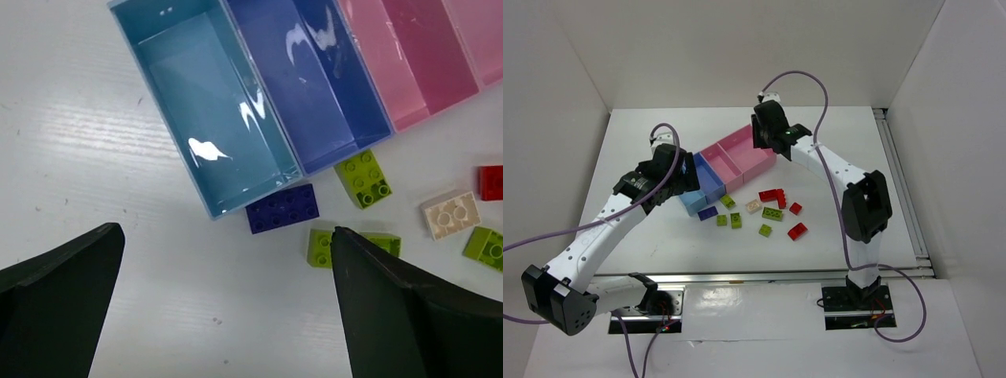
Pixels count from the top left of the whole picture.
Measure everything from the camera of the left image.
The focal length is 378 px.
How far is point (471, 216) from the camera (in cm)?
33.6
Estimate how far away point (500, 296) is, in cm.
36.4
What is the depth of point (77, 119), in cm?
32.7
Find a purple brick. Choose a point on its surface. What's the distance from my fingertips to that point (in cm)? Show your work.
Where the fingertips would meet: pixel (222, 233), depth ≈ 14.9 cm
Purple brick: pixel (284, 209), depth ≈ 33.5 cm
Ahead = object depth - fingertip depth = 33.5 - 14.9 = 18.6 cm
Right of the fingertips ≈ 4.7 cm
Down from the fingertips ≈ -0.1 cm
Total distance = sqrt(ahead^2 + right^2 + down^2) = sqrt(18.6^2 + 4.7^2 + (-0.1)^2) = 19.2 cm
